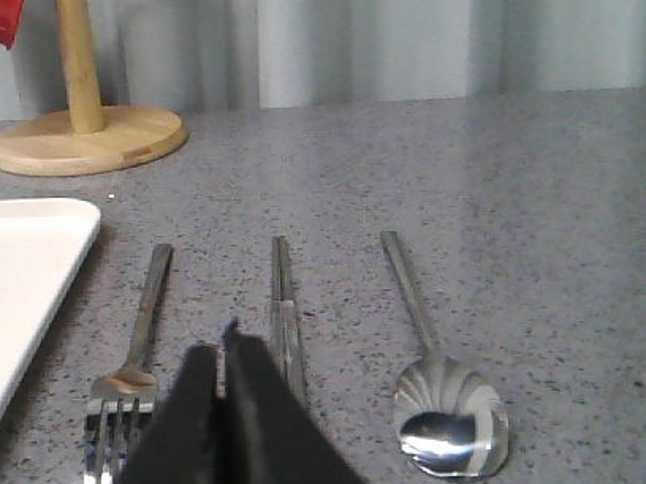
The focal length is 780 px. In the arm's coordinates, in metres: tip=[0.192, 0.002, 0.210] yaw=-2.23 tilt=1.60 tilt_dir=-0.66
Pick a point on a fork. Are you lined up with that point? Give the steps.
Fork: at (124, 394)
Spot straight below the gripper: below the image
Error right in the image ≈ -0.041 m
Error up in the image ≈ 0.128 m
Image right, in the arm's axes = (cos(yaw), sin(yaw)) = (cos(-2.23), sin(-2.23)) = (-0.612, -0.790)
Image up, in the arm's axes = (-sin(yaw), cos(yaw)) = (0.790, -0.612)
Move = error right × image right + error up × image up = -0.041 × (-0.612, -0.790) + 0.128 × (0.790, -0.612) = (0.126, -0.046) m
Target = tip + move = (0.192, 0.002) + (0.126, -0.046) = (0.318, -0.044) m
Distance to move = √(0.126² + (-0.046)²) = 0.134 m
Lined up (within 0.02 m)? 0.134 ≥ 0.02, so no
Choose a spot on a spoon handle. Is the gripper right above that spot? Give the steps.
Spoon handle: at (391, 239)
Spot straight below the gripper: below the image
Error right in the image ≈ 0.080 m
Error up in the image ≈ 0.275 m
Image right, in the arm's axes = (cos(yaw), sin(yaw)) = (cos(-2.23), sin(-2.23)) = (-0.612, -0.790)
Image up, in the arm's axes = (-sin(yaw), cos(yaw)) = (0.790, -0.612)
Move = error right × image right + error up × image up = 0.080 × (-0.612, -0.790) + 0.275 × (0.790, -0.612) = (0.168, -0.232) m
Target = tip + move = (0.192, 0.002) + (0.168, -0.232) = (0.360, -0.230) m
Distance to move = √(0.168² + (-0.232)²) = 0.286 m
Lined up (within 0.02 m)? 0.286 ≥ 0.02, so no
